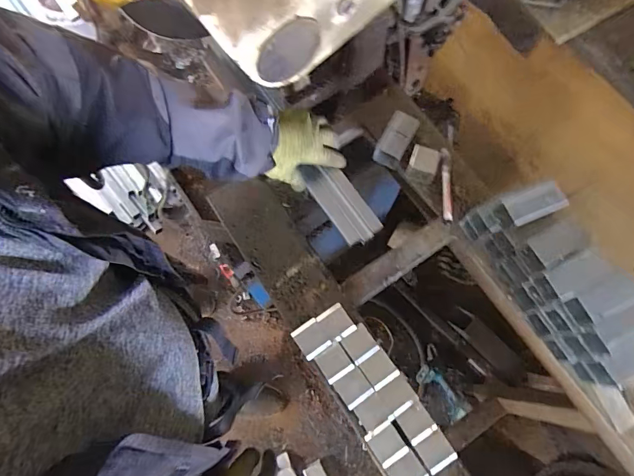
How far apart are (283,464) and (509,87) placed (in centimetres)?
135.6

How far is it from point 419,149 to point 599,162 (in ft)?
2.703

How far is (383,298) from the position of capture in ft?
4.975

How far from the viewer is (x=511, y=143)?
1.356 meters

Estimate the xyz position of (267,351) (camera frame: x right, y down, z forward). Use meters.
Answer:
(-0.171, 0.391, 1.442)

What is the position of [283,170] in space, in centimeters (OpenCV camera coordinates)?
(-5.0, -9.9, 61.6)

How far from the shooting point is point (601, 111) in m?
1.116

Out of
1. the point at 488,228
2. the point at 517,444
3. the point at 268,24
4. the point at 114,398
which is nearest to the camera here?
the point at 114,398

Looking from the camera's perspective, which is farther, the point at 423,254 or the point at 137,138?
the point at 423,254

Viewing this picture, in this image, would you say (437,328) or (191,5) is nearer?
(191,5)

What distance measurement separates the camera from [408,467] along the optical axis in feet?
1.768

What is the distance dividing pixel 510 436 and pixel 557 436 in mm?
154

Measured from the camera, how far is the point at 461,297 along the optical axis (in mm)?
1482

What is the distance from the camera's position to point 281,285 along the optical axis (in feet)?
2.111

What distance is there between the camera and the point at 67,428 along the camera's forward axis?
27.9cm

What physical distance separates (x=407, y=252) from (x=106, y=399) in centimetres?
45.3

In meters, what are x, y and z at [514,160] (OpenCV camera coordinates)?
(0.648, -0.255, 1.372)

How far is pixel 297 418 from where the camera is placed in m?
1.388

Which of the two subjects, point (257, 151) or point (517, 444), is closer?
point (257, 151)

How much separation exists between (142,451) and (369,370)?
32.6 cm

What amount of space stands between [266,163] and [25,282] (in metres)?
0.360

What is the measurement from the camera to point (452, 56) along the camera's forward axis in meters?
1.267

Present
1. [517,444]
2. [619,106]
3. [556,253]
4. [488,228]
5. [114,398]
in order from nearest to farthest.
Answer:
1. [114,398]
2. [556,253]
3. [488,228]
4. [619,106]
5. [517,444]
